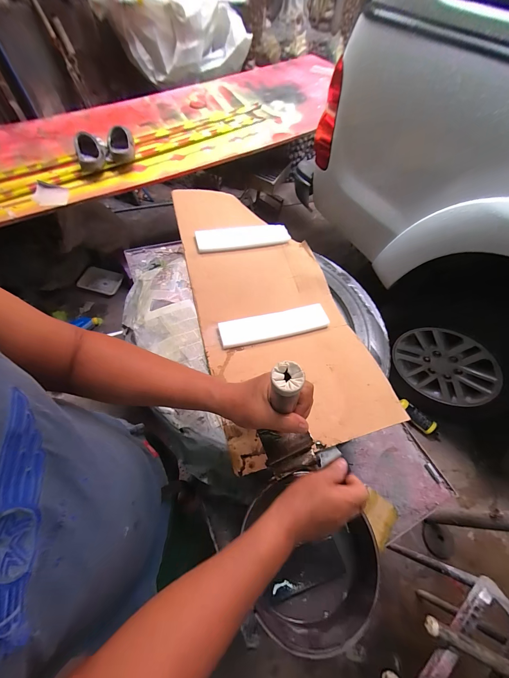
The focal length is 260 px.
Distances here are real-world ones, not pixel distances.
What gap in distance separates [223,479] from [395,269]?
3.618 feet

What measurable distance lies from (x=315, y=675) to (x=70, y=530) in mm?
1432

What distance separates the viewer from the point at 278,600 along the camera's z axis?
447 mm

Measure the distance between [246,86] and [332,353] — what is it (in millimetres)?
1941

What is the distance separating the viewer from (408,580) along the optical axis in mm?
1164

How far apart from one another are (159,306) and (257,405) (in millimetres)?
449

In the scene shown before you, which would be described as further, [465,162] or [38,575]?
[465,162]

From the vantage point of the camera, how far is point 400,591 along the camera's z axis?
3.785ft

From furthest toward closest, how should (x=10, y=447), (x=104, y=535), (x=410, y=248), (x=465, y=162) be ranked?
(x=465, y=162) > (x=410, y=248) > (x=104, y=535) > (x=10, y=447)

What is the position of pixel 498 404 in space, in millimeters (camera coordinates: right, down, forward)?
(1158, 310, 1238)

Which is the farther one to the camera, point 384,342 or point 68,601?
point 384,342

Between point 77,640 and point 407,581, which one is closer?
point 77,640

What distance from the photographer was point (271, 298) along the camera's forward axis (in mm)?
772

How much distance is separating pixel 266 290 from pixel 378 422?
0.453 meters

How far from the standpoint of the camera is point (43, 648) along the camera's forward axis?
0.735ft

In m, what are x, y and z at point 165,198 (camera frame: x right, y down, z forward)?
(-0.796, -1.260, 2.342)

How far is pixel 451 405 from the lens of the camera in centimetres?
136.6

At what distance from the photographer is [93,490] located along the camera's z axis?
0.921ft

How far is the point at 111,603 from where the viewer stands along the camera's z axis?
0.980 ft

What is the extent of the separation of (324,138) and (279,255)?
0.796 metres

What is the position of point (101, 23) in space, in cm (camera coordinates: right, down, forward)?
(-92.0, -189.5, 156.3)

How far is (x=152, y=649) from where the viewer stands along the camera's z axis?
0.247m

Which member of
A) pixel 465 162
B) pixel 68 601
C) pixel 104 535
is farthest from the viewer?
pixel 465 162
